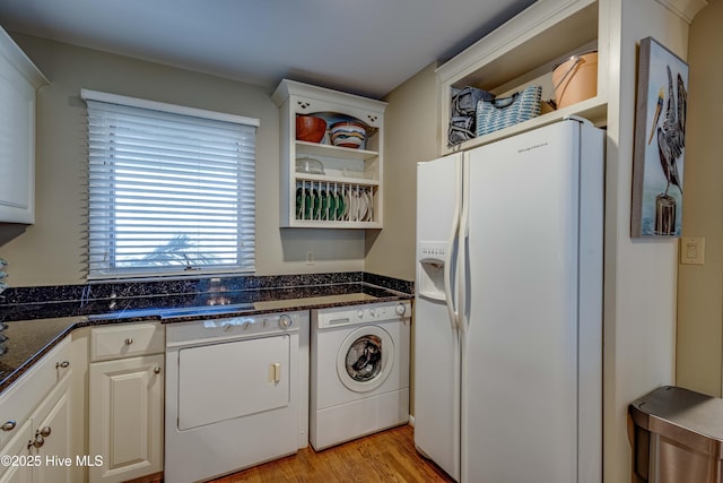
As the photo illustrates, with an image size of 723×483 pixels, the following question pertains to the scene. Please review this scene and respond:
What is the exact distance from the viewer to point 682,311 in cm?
166

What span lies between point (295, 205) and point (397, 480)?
72.9 inches

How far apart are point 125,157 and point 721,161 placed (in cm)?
322

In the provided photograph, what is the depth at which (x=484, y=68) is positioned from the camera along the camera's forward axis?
6.59ft

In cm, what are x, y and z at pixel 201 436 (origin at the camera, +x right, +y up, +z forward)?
(-87, -106, 186)

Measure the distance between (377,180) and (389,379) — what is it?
5.05 ft

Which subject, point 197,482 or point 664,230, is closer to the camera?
point 664,230

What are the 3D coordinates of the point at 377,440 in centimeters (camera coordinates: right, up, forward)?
(11, -133, 229)

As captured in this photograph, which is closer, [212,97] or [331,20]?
[331,20]

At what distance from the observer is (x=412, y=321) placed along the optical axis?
8.10ft

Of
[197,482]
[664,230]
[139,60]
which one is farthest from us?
[139,60]

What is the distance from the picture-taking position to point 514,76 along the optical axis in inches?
83.7

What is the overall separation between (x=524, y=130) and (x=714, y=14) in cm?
94

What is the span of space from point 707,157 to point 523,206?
0.93 m

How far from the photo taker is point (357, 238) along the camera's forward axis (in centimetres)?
310

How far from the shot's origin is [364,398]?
2295mm

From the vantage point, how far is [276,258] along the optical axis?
2.74 meters

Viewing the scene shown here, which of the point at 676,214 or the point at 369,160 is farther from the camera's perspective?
the point at 369,160

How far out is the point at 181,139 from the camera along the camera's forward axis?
239 centimetres

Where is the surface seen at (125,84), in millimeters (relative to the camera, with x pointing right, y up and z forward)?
(-1530, 1020, 2229)

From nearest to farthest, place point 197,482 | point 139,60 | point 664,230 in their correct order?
point 664,230 < point 197,482 < point 139,60

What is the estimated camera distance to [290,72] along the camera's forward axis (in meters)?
2.46

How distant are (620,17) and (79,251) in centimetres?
305
